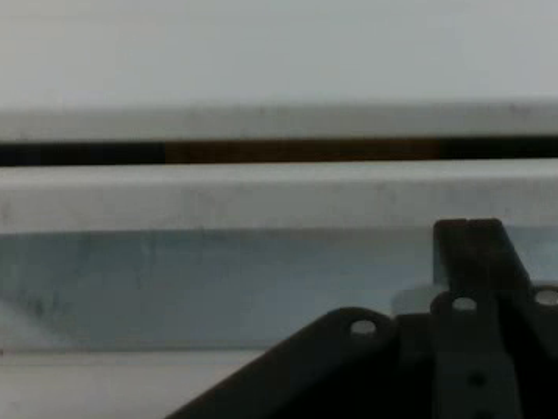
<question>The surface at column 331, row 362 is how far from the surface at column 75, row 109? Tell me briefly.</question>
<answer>Approximately 8.9cm.</answer>
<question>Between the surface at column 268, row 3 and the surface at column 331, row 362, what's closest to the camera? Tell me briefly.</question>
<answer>The surface at column 331, row 362 is closest.</answer>
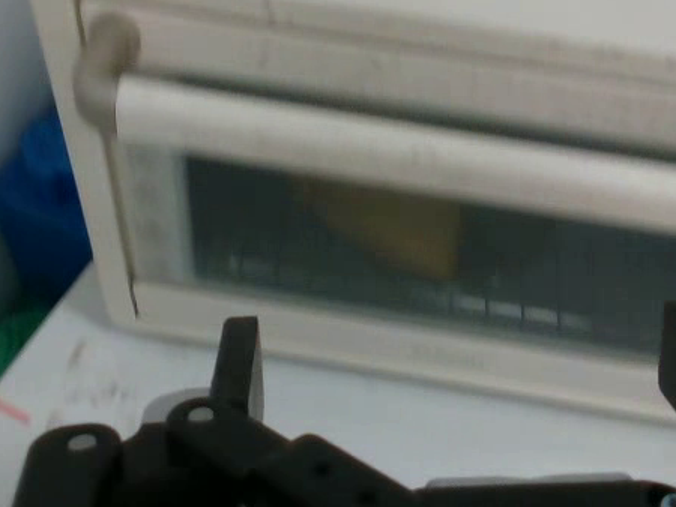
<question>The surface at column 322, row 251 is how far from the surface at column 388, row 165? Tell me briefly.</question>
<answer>Approximately 21.2cm.</answer>
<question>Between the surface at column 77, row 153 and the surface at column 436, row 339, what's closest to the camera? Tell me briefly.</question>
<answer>The surface at column 77, row 153 is closest.</answer>
